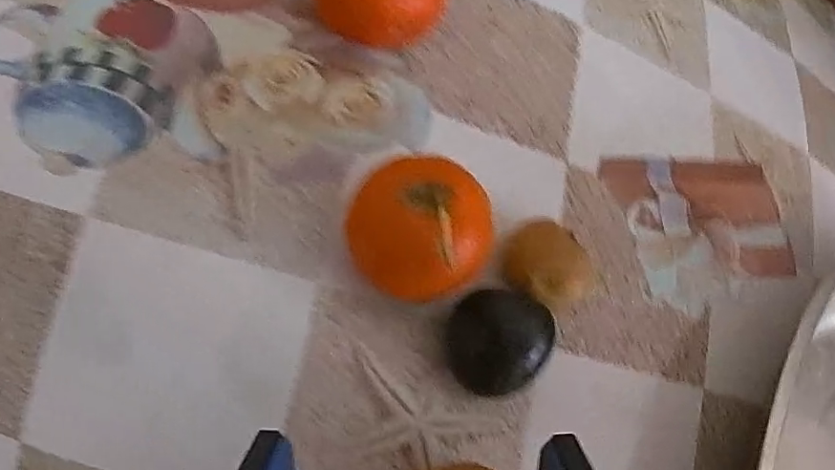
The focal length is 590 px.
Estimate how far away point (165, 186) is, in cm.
14.4
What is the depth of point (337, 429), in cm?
14.4
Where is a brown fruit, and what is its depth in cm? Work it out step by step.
Position in the image: (545, 261)
Endpoints: (508, 239), (590, 287)
Apparent size = √((590 - 508)² + (287 - 239)²) = 95 px
Real size ≈ 2.6 cm
Distance = focal length × real size / apparent size = 590 × 2.6 / 95 = 16.1 cm
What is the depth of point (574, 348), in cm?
16.8
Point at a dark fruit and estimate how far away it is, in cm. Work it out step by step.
Position in the image: (498, 339)
Endpoints: (444, 342), (553, 342)
Apparent size = 553 - 444 = 109 px
Real size ≈ 2.7 cm
Distance = focal length × real size / apparent size = 590 × 2.7 / 109 = 14.6 cm
